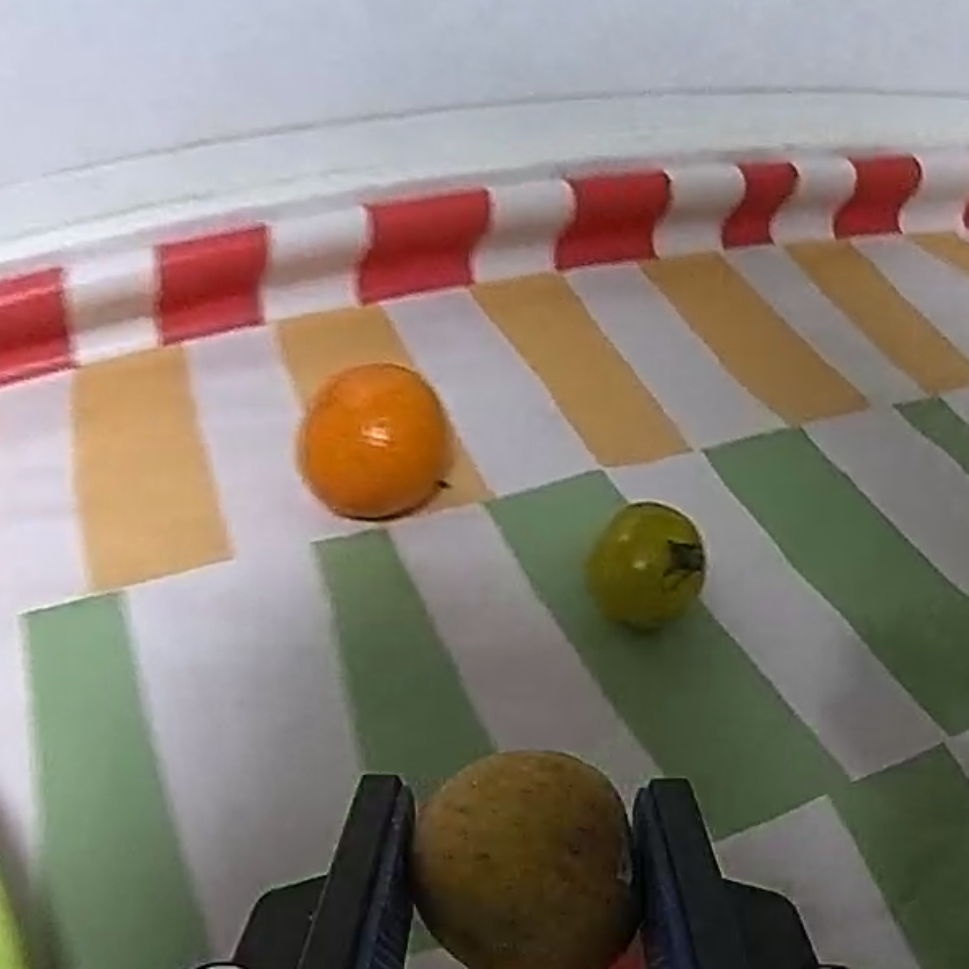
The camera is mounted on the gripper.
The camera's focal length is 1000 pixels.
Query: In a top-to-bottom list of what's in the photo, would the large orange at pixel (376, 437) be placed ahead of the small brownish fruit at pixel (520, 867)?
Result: yes
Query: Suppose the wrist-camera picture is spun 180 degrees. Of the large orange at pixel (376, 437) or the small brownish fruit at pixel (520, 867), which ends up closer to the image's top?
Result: the small brownish fruit
